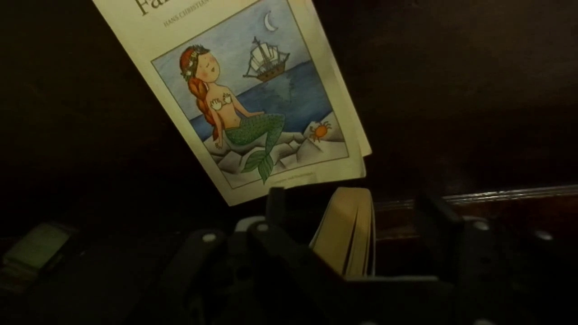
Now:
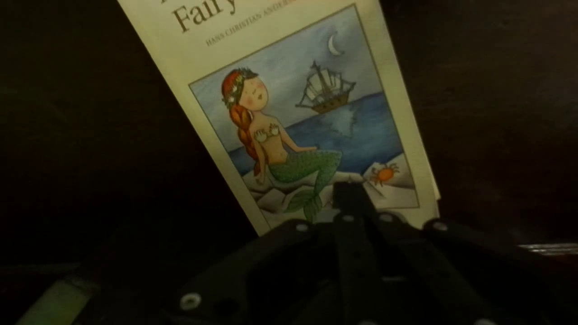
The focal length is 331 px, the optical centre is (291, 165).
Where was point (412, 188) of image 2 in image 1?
[343, 141]
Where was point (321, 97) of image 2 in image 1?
[263, 67]
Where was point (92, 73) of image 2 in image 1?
[66, 55]
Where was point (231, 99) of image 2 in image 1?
[188, 73]
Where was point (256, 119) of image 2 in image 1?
[211, 89]
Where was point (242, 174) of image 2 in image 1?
[203, 140]
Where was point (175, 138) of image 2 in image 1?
[144, 112]
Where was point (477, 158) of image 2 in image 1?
[404, 118]
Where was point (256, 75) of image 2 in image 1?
[208, 50]
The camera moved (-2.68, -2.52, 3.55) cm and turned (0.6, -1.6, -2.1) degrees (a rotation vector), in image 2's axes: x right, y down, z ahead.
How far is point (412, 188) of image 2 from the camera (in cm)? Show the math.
Match in image 1: (343, 141)
Lens distortion: small
Corrected for the turn = (343, 141) rotated by (-0.6, 1.6, 2.1) degrees = (353, 146)
Shift in x = 353 − 412 = -59 px
Pixels from centre = 353 − 291 = 62 px
Depth = (focal length × move right − pixels from centre × move ahead) ÷ shift = (331 × (-2.68) − 62 × 3.55) ÷ (-59) = (-887.08 − 220.1) ÷ (-59) = -1107.18 ÷ (-59) = 18.8 cm
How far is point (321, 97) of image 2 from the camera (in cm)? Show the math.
Match in image 1: (263, 67)
Lens distortion: small
Corrected for the turn = (263, 67) rotated by (-0.6, 1.6, 2.1) degrees = (276, 70)
Shift in x = 276 − 321 = -45 px
Pixels from centre = 276 − 291 = -15 px
Depth = (focal length × move right − pixels from centre × move ahead) ÷ shift = (331 × (-2.68) − (-15) × 3.55) ÷ (-45) = (-887.08 − (-53.25)) ÷ (-45) = -833.83 ÷ (-45) = 18.5 cm
